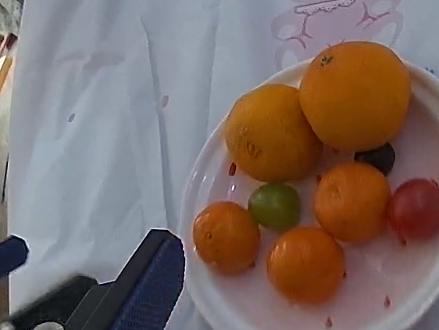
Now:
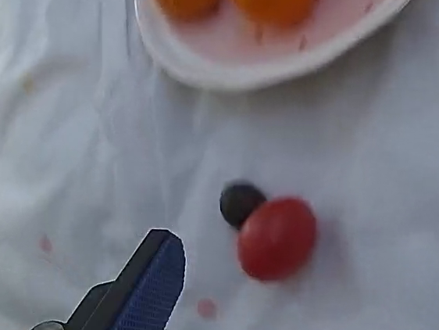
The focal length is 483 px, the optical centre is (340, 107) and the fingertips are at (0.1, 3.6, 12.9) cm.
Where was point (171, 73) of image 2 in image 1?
[212, 328]
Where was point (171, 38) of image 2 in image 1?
[211, 289]
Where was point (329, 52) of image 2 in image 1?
out of view
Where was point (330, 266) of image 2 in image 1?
out of view
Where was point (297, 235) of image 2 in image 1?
out of view
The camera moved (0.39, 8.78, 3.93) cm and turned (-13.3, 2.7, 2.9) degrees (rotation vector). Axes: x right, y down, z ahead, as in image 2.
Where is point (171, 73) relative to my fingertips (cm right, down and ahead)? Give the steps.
In image 1: (212, 328)
Lens distortion: too large to triangulate
Depth ≈ 25.6 cm
Right of the camera ≈ -9.4 cm
Down from the camera ≈ -1.9 cm
Offset = (right, down, depth) − fingertips = (-9.4, -1.9, 25.6) − (0.1, 3.6, 12.9) = (-9.5, -5.5, 12.7) cm
If I closed now, would that point be between the fingertips? no
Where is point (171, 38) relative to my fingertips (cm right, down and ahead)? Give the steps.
In image 1: (211, 289)
Lens distortion: too large to triangulate
Depth ≈ 25.0 cm
Right of the camera ≈ -9.2 cm
Down from the camera ≈ -3.8 cm
Offset = (right, down, depth) − fingertips = (-9.2, -3.8, 25.0) − (0.1, 3.6, 12.9) = (-9.3, -7.4, 12.1) cm
If I closed now, would that point be between the fingertips? no
